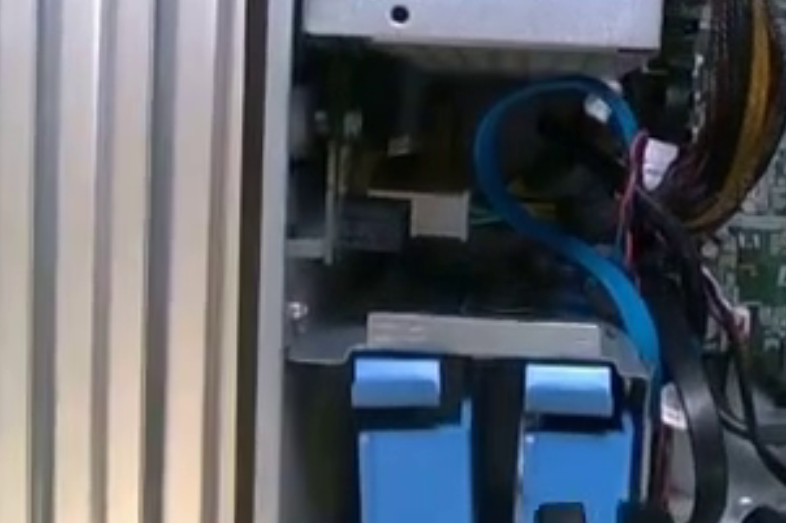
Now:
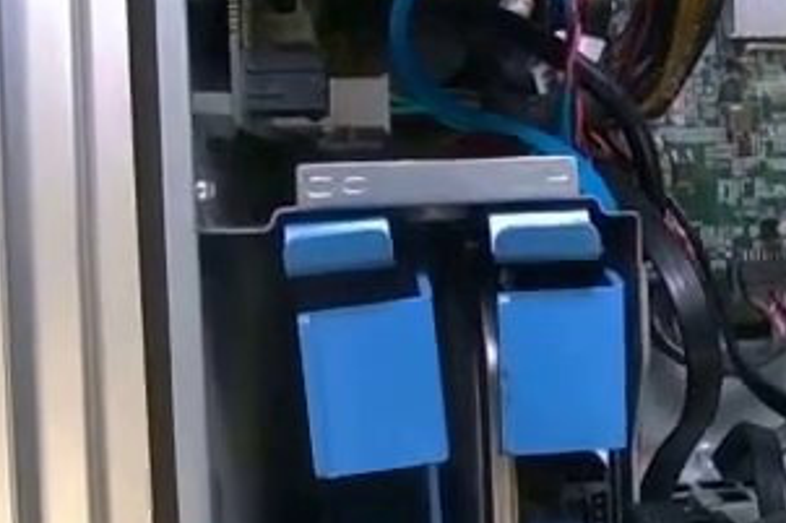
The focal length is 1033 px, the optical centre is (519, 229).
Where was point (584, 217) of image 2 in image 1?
[605, 374]
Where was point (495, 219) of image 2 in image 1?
[531, 369]
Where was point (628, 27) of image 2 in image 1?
[693, 149]
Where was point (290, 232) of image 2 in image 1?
[359, 366]
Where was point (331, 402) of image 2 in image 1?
[381, 504]
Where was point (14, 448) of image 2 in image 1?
[143, 431]
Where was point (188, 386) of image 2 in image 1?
[267, 490]
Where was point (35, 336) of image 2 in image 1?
[167, 339]
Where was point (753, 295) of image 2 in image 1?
out of view
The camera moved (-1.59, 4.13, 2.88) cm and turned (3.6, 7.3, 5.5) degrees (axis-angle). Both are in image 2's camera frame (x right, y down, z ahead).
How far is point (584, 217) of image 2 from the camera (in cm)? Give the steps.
In image 1: (605, 374)
Lens distortion: small
Corrected for the turn = (605, 374) rotated by (-3.6, -7.3, -5.5) degrees = (490, 438)
Disparity in y = 438 - 217 = 221 px
Pixels from centre = 438 - 229 = 209 px
Depth = (focal length * move down - pixels from centre * move ahead) / disparity = (1033 * 4.13 - 209 * 2.88) / 221 = (4266.29 - 601.92) / 221 = 3664.37 / 221 = 16.6 cm
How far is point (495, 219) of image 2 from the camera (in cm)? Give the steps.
In image 1: (531, 369)
Lens distortion: small
Corrected for the turn = (531, 369) rotated by (-3.6, -7.3, -5.5) degrees = (415, 441)
Disparity in y = 441 - 219 = 222 px
Pixels from centre = 441 - 229 = 212 px
Depth = (focal length * move down - pixels from centre * move ahead) / disparity = (1033 * 4.13 - 212 * 2.88) / 222 = (4266.29 - 610.56) / 222 = 3655.73 / 222 = 16.5 cm
